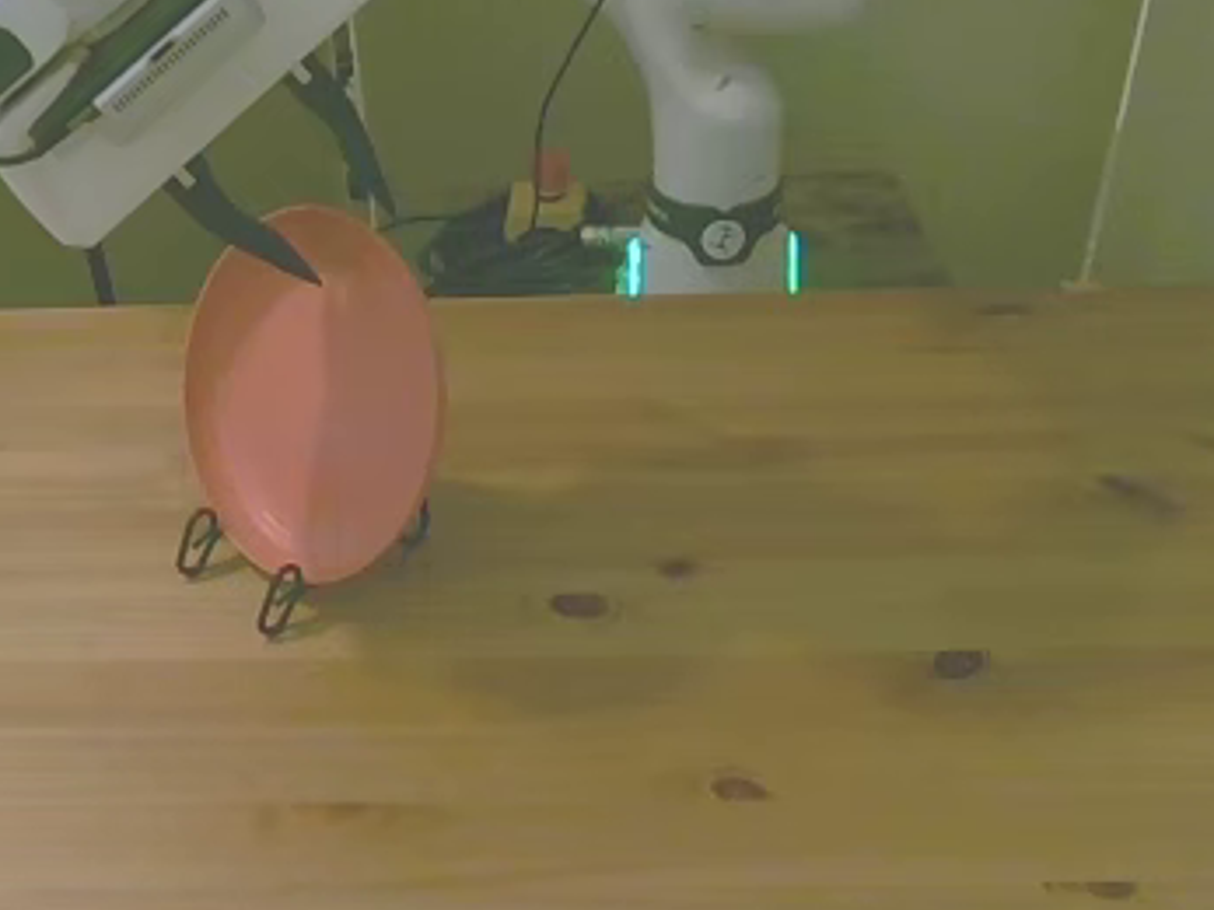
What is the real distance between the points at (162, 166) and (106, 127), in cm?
3.1
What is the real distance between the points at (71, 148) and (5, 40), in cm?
6.2
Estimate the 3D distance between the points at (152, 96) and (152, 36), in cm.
2.7
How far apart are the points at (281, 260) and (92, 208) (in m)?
0.098
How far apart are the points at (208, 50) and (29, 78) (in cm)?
8.0
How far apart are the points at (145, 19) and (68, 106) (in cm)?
5.6
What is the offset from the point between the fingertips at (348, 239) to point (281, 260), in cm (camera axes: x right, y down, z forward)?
-3.1, 1.3, -2.0
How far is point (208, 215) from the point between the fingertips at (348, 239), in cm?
7.8
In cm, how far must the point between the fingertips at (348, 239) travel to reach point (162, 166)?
11.0
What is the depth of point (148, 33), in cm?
60.9
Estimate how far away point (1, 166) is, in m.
0.606
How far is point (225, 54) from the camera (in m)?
0.624
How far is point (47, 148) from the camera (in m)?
0.618
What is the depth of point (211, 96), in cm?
63.1
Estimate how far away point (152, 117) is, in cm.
62.5
